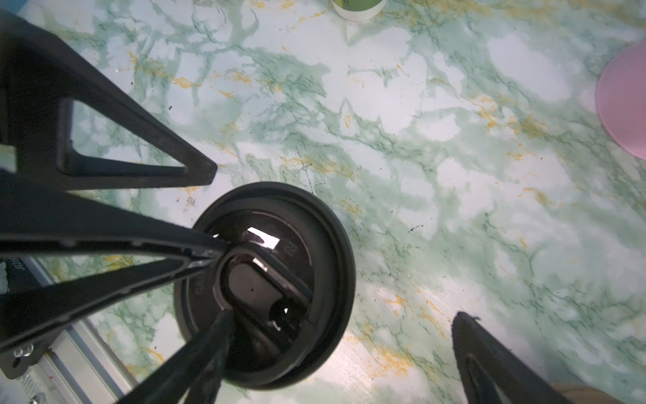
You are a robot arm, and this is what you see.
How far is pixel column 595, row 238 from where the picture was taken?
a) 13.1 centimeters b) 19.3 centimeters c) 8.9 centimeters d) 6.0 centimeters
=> b) 19.3 centimeters
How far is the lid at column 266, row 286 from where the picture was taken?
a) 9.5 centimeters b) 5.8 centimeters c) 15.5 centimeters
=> a) 9.5 centimeters
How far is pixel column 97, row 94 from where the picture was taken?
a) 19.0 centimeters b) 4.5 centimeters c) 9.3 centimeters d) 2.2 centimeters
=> c) 9.3 centimeters
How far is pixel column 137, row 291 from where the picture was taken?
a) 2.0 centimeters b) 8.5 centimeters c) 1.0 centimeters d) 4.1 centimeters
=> b) 8.5 centimeters
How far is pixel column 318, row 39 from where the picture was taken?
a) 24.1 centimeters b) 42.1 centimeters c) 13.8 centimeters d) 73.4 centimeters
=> a) 24.1 centimeters
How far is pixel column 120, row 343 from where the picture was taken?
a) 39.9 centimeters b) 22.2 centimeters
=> b) 22.2 centimeters
